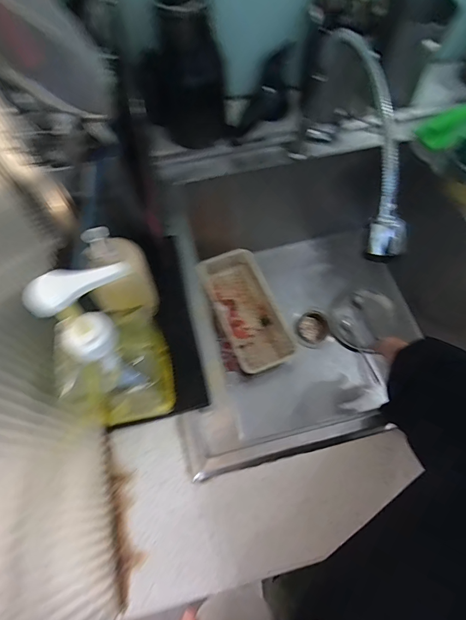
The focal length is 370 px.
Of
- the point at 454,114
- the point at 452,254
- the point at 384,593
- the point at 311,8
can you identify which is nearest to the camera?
the point at 384,593

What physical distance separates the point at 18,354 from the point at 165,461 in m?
0.339

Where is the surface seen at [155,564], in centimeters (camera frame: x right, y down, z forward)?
(-9.1, 30.1, 43.9)

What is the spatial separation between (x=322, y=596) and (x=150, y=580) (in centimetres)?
20.1

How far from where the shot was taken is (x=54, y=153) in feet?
1.543

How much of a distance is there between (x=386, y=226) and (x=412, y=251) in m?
0.471

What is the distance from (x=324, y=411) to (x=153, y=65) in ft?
2.492

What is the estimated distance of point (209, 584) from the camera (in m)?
0.428

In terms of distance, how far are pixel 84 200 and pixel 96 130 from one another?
17.4 cm

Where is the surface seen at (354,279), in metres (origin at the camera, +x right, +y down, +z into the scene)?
(0.309, -0.078, 0.940)

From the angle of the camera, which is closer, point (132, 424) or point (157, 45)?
point (132, 424)

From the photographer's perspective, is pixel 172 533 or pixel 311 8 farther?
pixel 311 8

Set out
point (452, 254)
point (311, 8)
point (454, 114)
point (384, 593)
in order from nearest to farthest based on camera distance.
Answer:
point (384, 593) → point (311, 8) → point (454, 114) → point (452, 254)

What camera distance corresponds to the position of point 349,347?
0.847m

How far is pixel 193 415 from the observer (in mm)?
518

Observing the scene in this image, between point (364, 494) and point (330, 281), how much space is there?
1.880 feet

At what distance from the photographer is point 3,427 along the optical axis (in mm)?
700

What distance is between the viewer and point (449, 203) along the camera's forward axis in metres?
0.689

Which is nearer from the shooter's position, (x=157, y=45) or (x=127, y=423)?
(x=127, y=423)

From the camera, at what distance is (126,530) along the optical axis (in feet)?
1.494

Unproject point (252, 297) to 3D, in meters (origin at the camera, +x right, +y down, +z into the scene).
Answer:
(0.047, -0.030, 0.903)

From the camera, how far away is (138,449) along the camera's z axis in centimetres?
49.6

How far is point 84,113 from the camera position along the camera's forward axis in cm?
41.4
